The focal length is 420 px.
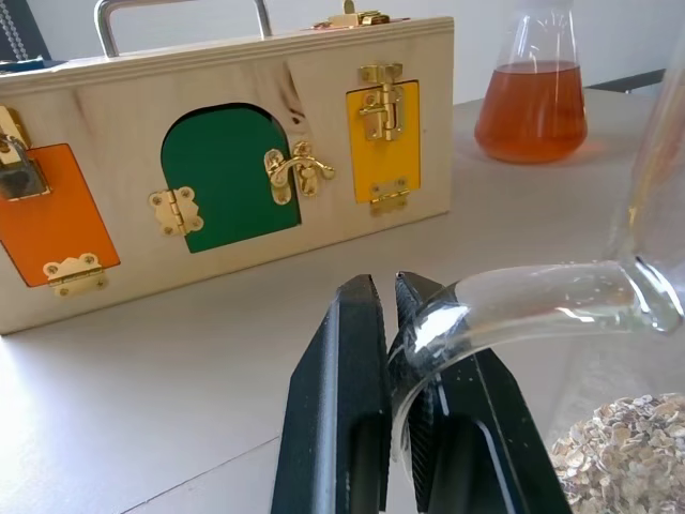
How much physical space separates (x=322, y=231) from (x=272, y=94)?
89 millimetres

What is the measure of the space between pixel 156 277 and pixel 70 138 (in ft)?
0.279

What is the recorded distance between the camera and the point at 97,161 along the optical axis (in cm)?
20.8

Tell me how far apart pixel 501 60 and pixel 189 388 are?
357 mm

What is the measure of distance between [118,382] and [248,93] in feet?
0.509

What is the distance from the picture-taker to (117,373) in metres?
0.198

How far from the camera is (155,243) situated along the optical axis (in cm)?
23.7

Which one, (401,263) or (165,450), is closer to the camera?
(165,450)

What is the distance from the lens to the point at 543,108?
0.344m

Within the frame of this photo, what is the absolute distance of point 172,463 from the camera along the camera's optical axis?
0.153m

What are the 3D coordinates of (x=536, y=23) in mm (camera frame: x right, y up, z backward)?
(157, 191, -339)

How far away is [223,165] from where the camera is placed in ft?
0.762

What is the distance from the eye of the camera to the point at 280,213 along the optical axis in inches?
10.15

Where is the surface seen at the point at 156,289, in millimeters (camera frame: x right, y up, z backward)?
(-110, -18, -249)

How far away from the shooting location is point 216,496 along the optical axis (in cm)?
14.1

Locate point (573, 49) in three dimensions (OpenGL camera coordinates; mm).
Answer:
(189, 172, -345)

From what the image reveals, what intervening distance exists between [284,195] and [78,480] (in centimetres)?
16.6

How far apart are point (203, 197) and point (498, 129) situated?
0.262m

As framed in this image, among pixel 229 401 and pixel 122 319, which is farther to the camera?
pixel 122 319

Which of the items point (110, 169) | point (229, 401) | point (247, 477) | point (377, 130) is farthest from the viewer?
point (377, 130)

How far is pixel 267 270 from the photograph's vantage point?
0.864 ft

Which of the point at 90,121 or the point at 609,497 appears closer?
the point at 609,497

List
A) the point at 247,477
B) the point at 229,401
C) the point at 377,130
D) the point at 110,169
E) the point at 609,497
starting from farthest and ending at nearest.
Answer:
the point at 377,130 > the point at 110,169 > the point at 229,401 > the point at 247,477 > the point at 609,497
